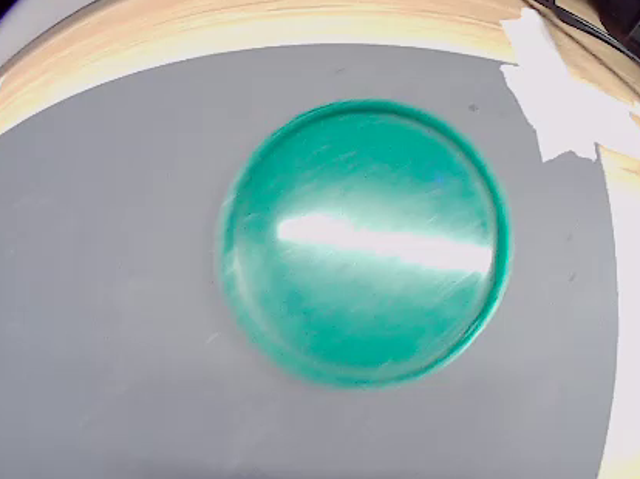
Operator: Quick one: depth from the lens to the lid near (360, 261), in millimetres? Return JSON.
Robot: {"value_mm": 128}
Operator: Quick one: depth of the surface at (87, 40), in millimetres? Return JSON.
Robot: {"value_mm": 166}
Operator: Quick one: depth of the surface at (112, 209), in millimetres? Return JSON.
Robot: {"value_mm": 139}
